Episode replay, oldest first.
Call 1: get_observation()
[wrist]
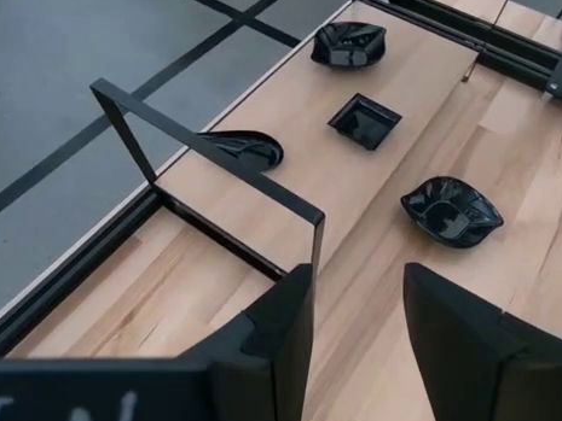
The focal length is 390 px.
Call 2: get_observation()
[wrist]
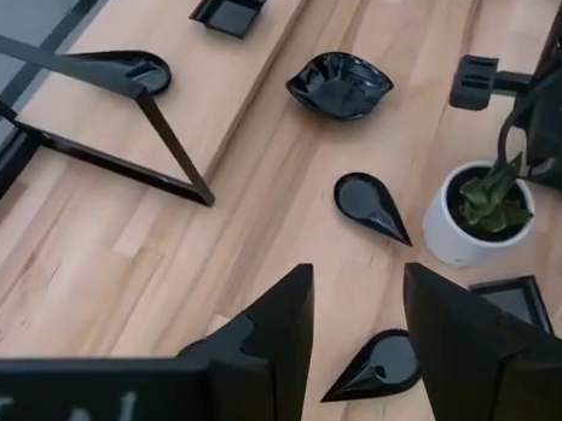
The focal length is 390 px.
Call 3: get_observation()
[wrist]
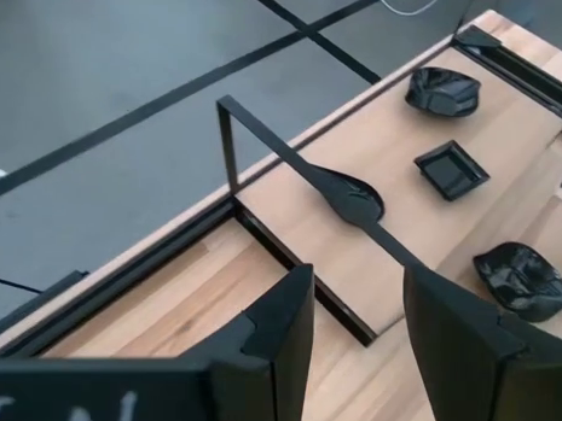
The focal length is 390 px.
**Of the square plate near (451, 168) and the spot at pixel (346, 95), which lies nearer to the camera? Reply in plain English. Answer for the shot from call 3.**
The square plate near (451, 168), it seems.

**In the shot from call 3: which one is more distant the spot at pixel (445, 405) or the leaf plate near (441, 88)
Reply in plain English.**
The leaf plate near (441, 88), by depth.

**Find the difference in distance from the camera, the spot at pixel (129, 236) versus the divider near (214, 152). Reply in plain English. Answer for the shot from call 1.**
The spot at pixel (129, 236) is 17.4 cm farther back.

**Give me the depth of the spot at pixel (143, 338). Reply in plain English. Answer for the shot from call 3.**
It's roughly 37.9 cm from the lens.

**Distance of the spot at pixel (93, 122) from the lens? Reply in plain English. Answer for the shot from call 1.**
Roughly 165.9 cm from the viewpoint.

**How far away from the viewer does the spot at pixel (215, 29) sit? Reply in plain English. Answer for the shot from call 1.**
194.9 cm from the camera.

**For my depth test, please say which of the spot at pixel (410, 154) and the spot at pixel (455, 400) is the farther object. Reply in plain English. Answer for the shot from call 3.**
It's the spot at pixel (410, 154).

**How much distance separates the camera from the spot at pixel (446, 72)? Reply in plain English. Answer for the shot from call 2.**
Looks like 43.2 cm.

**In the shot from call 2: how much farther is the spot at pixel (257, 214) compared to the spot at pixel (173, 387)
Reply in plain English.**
Looks like 35.4 cm.

